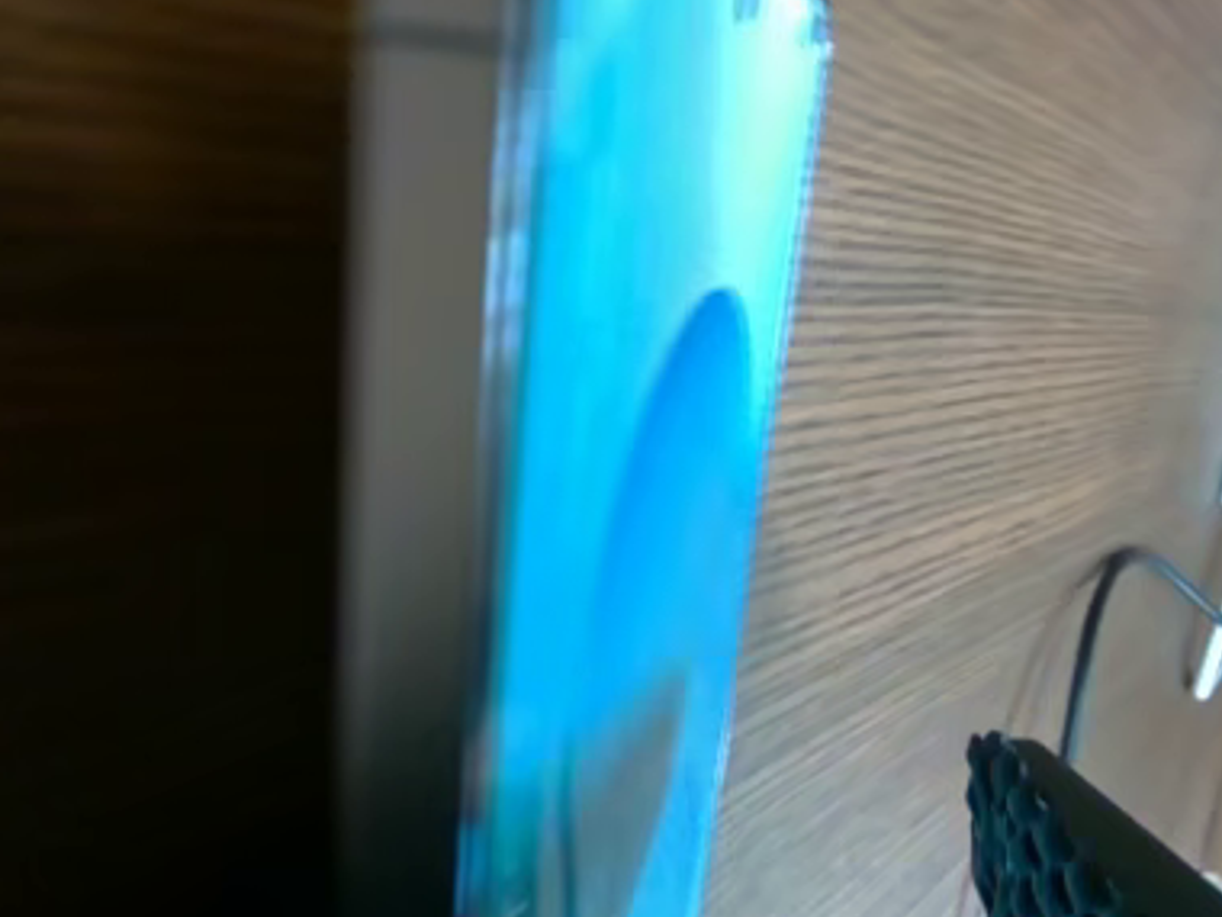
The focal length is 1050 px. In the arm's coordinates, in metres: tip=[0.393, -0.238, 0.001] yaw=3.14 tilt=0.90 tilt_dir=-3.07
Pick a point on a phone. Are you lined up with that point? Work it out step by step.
Phone: at (631, 8)
Where the gripper would land, going straight down: (625, 723)
Offset right in the picture ≈ 0.004 m
Offset up in the picture ≈ 0.066 m
Picture right, in the arm's axes = (cos(yaw), sin(yaw)) = (cos(3.14), sin(3.14)) = (-1.000, 0.002)
Picture up, in the arm's axes = (-sin(yaw), cos(yaw)) = (-0.002, -1.000)
Move = offset right * picture right + offset up * picture up = 0.004 * (-1.000, 0.002) + 0.066 * (-0.002, -1.000) = (-0.004, -0.066) m
Target = tip + move = (0.393, -0.238) + (-0.004, -0.066) = (0.389, -0.304) m
Length of the move = sqrt((-0.004)^2 + (-0.066)^2) = 0.066 m
Lined up (within 0.02 m)? 0.066 >= 0.02, so no
